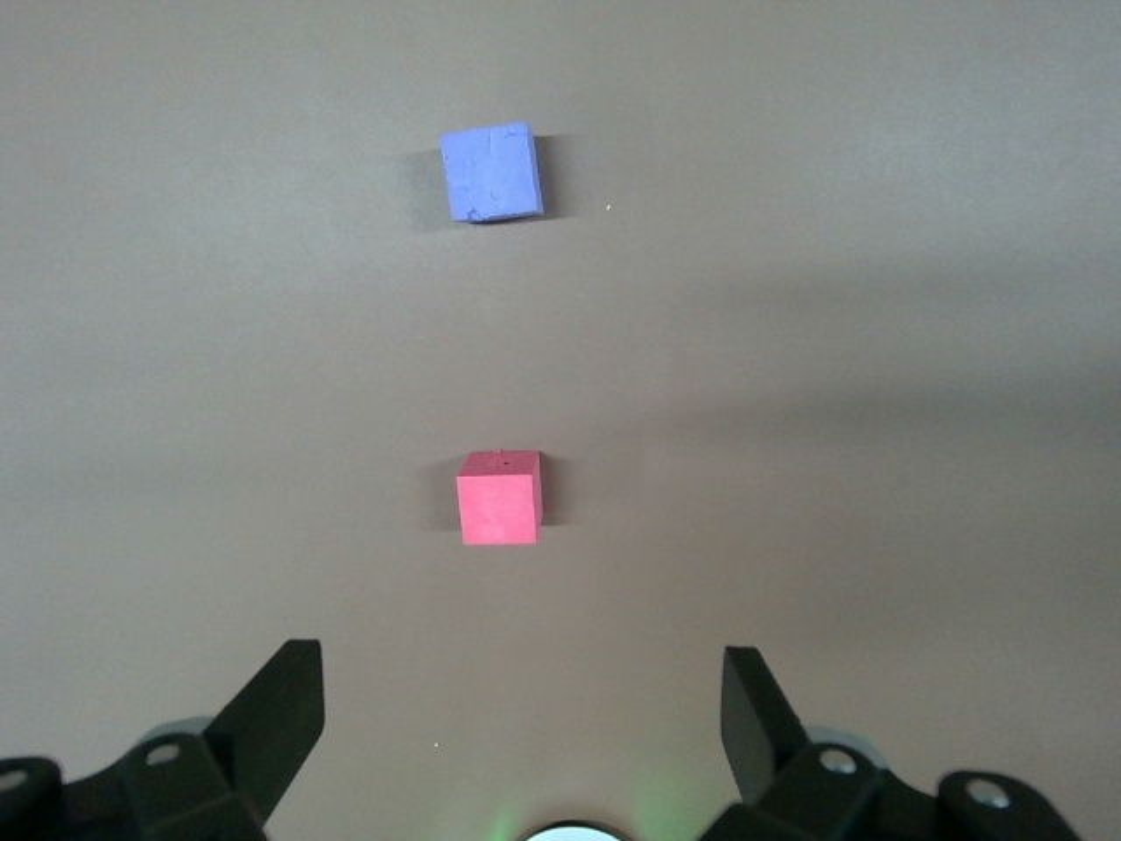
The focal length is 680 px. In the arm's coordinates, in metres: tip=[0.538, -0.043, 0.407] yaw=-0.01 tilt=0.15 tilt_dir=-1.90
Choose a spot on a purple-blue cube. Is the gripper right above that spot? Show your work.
Purple-blue cube: at (491, 170)
Going straight down, the gripper lands at: (577, 388)
Offset right in the image ~ -0.055 m
Offset up in the image ~ 0.163 m
Image right, in the arm's axes = (cos(yaw), sin(yaw)) = (cos(-0.01), sin(-0.01)) = (1.000, -0.010)
Image up, in the arm's axes = (-sin(yaw), cos(yaw)) = (0.010, 1.000)
Move = offset right * image right + offset up * image up = -0.055 * (1.000, -0.010) + 0.163 * (0.010, 1.000) = (-0.053, 0.164) m
New position = tip + move = (0.538, -0.043) + (-0.053, 0.164) = (0.485, 0.121) m
Distance to move = sqrt((-0.053)**2 + 0.164**2) = 0.172 m
Lined up (within 0.02 m)? 0.172 >= 0.02, so no
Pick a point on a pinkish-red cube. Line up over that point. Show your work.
Pinkish-red cube: at (501, 501)
Going straight down, the gripper lands at: (577, 388)
Offset right in the image ~ -0.059 m
Offset up in the image ~ -0.081 m
Image right, in the arm's axes = (cos(yaw), sin(yaw)) = (cos(-0.01), sin(-0.01)) = (1.000, -0.010)
Image up, in the arm's axes = (-sin(yaw), cos(yaw)) = (0.010, 1.000)
Move = offset right * image right + offset up * image up = -0.059 * (1.000, -0.010) + (-0.081) * (0.010, 1.000) = (-0.060, -0.080) m
New position = tip + move = (0.538, -0.043) + (-0.060, -0.080) = (0.478, -0.123) m
Distance to move = sqrt((-0.060)**2 + (-0.080)**2) = 0.100 m
Lined up before the move (within 0.02 m)? 0.100 >= 0.02, so no
